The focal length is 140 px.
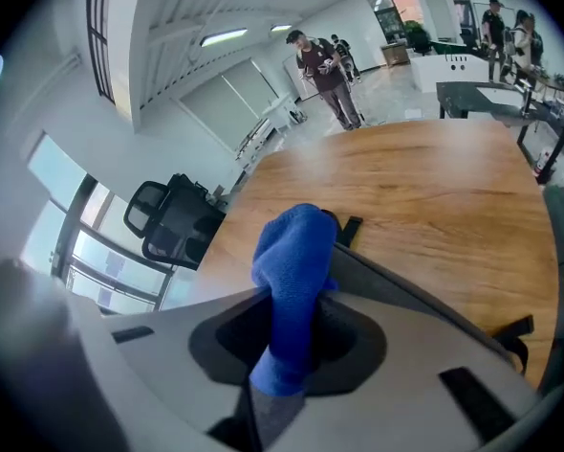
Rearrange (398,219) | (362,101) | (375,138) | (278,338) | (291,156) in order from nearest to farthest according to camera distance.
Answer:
(278,338), (398,219), (375,138), (291,156), (362,101)

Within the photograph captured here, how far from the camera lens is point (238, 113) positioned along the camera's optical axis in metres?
3.550

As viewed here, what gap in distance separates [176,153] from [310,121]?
11.138ft

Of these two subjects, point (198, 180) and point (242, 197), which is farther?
point (198, 180)

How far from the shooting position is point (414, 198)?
21.6 centimetres

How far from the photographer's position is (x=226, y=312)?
0.237 feet

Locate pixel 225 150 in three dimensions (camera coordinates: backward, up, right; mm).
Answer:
(-3424, 1977, -1531)

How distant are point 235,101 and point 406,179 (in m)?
5.108

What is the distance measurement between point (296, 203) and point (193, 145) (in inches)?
148.34

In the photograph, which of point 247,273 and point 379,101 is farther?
point 379,101

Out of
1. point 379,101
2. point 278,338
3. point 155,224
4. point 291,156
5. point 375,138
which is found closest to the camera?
point 278,338

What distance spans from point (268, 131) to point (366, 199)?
4.753m

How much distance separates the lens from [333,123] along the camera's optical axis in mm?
2561

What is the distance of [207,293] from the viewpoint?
47.8 cm

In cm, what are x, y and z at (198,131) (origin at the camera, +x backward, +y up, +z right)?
(-286.5, 227.8, -208.4)

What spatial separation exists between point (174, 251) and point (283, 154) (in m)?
0.894

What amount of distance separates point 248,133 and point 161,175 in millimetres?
2739

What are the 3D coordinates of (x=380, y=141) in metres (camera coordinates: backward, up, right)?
(-0.318, 0.237, 0.279)

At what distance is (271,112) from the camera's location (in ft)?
10.811

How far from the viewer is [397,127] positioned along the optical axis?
29.8 centimetres

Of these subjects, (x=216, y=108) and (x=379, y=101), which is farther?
(x=216, y=108)

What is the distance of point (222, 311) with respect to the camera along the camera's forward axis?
0.237 ft

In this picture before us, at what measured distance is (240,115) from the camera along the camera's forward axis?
3602 mm
